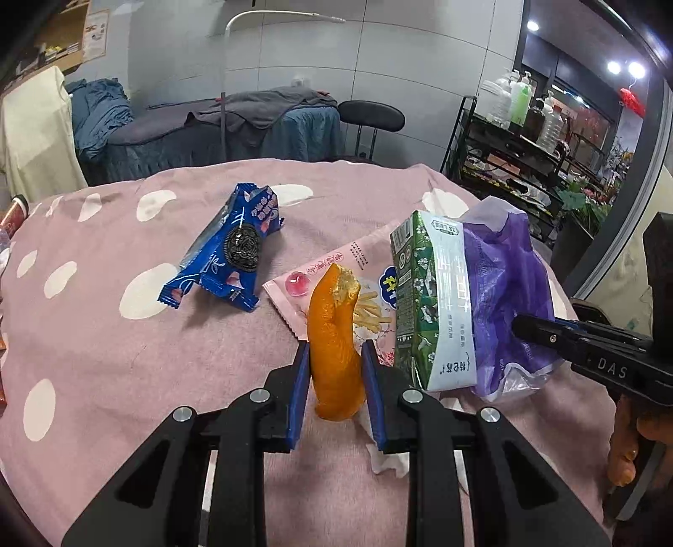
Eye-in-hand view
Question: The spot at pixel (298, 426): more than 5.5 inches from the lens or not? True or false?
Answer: false

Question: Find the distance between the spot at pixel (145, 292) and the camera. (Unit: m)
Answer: 0.191 meters

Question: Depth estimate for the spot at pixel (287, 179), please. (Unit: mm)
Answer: 326 millimeters

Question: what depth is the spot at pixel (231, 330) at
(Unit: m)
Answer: 0.172 meters

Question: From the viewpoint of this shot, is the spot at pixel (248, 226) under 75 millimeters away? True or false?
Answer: false

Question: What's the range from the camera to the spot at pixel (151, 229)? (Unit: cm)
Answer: 25.7 centimeters

